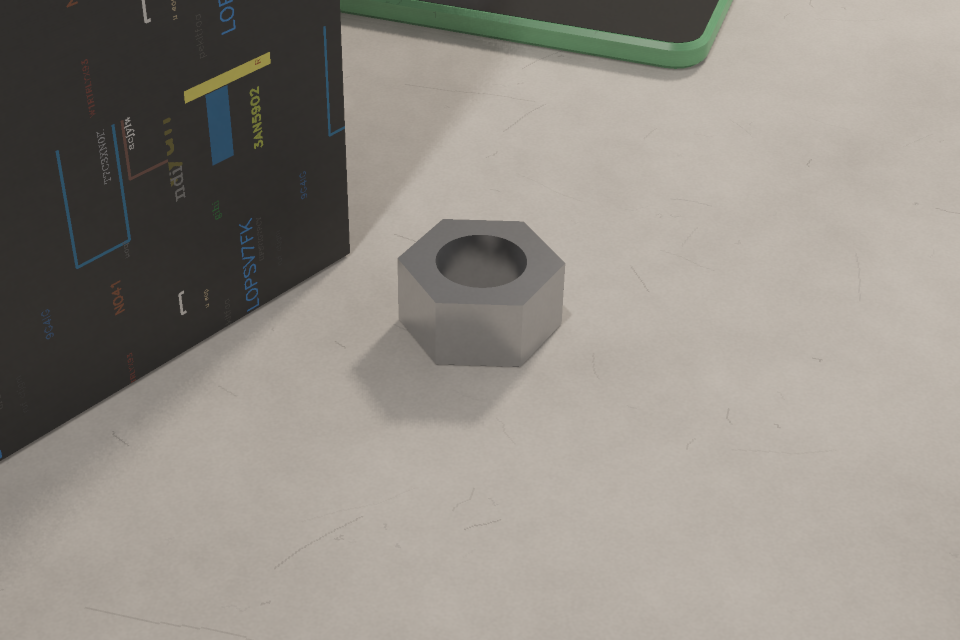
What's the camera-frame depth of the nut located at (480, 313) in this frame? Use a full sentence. The nut located at (480, 313) has a depth from the camera of 13.0 in.
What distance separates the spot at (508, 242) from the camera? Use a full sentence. The distance from the camera to the spot at (508, 242) is 13.8 in.
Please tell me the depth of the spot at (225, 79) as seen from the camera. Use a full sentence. From the lens, the spot at (225, 79) is about 12.4 in away.
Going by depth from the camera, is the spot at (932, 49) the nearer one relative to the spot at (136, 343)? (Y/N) N.
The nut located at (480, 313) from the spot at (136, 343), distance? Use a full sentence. Going straight from the nut located at (480, 313) to the spot at (136, 343) covers 2.9 in.
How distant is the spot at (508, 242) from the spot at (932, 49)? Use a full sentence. Measured point to point, the spot at (932, 49) and the spot at (508, 242) are 7.2 in apart.
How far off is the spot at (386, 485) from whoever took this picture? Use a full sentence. The spot at (386, 485) has a depth from the camera of 12.2 in.
